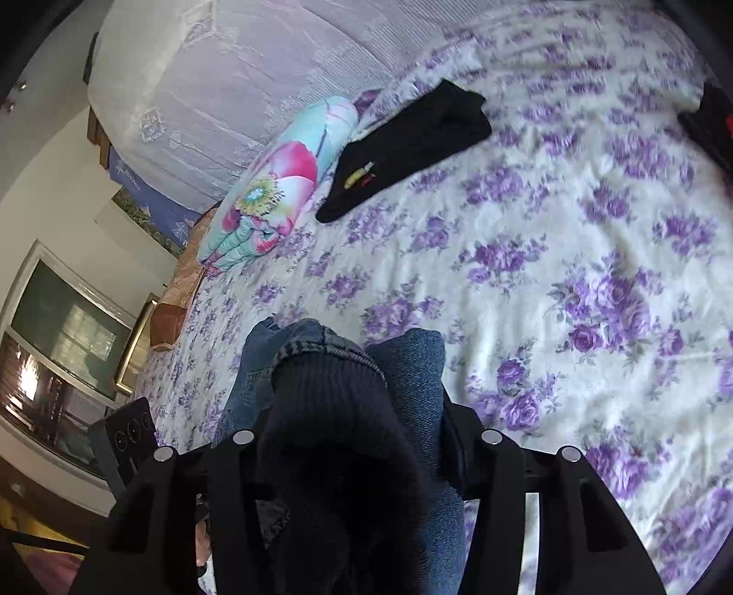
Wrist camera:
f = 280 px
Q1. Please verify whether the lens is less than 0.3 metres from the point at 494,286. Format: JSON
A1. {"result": true}

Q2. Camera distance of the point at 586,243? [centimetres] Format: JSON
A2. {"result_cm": 14.7}

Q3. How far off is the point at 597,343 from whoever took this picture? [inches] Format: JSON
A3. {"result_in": 4.6}

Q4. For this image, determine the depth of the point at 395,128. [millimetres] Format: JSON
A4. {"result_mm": 365}

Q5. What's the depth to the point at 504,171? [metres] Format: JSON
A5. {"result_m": 0.227}

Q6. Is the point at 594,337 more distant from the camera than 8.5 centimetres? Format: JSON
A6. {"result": true}

